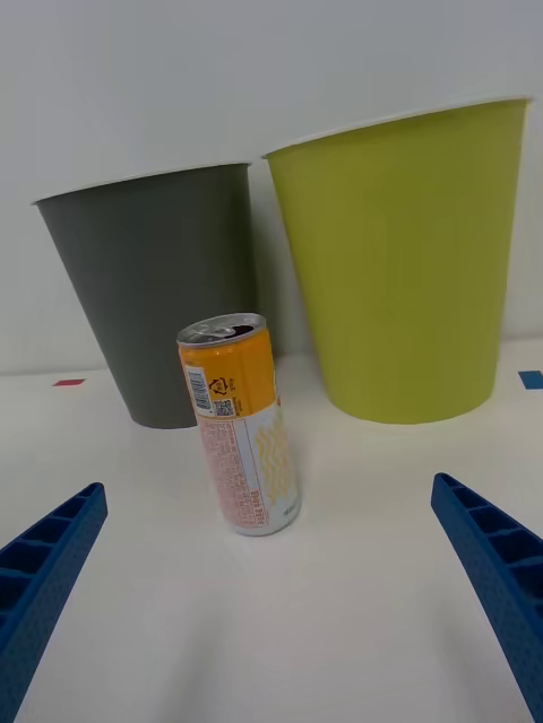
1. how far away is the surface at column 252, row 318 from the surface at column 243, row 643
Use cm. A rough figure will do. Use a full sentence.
As the crow flies, the surface at column 243, row 643 to the surface at column 252, row 318 is 17 cm.
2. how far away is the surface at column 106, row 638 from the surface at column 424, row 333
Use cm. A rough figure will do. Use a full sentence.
As the crow flies, the surface at column 424, row 333 to the surface at column 106, row 638 is 28 cm.
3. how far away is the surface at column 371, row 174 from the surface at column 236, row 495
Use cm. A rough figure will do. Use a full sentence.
As the crow flies, the surface at column 236, row 495 to the surface at column 371, row 174 is 22 cm.
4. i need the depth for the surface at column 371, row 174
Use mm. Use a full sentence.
The surface at column 371, row 174 has a depth from the camera of 284 mm.
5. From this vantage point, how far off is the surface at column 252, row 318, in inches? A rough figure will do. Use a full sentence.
The range from the camera to the surface at column 252, row 318 is 11 in.
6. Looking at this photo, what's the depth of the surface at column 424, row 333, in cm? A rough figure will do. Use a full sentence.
From where the picture was taken, the surface at column 424, row 333 is about 33 cm away.
